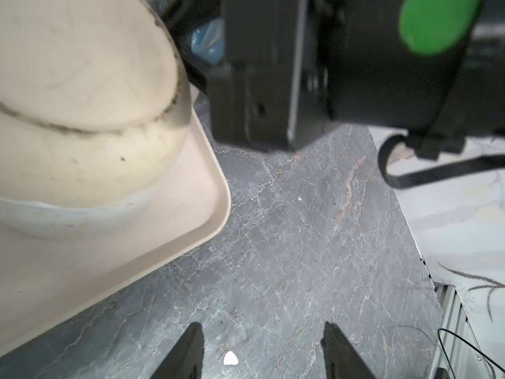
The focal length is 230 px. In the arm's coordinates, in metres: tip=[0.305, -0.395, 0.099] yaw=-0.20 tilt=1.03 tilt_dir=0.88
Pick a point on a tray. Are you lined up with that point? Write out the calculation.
Tray: pixel (13, 282)
Where the gripper would land if lowered straight down: (183, 323)
Gap right in the image: about -0.089 m
Gap up in the image: about 0.022 m
Image right, in the arm's axes = (cos(yaw), sin(yaw)) = (cos(-0.20), sin(-0.20)) = (0.980, -0.199)
Image up, in the arm's axes = (-sin(yaw), cos(yaw)) = (0.199, 0.980)
Move = gap right * image right + gap up * image up = -0.089 * (0.980, -0.199) + 0.022 * (0.199, 0.980) = (-0.083, 0.039) m
Target = tip + move = (0.305, -0.395) + (-0.083, 0.039) = (0.222, -0.356) m
Distance to move = sqrt((-0.083)^2 + 0.039^2) = 0.092 m
Lined up (within 0.02 m)? 0.092 >= 0.02, so no
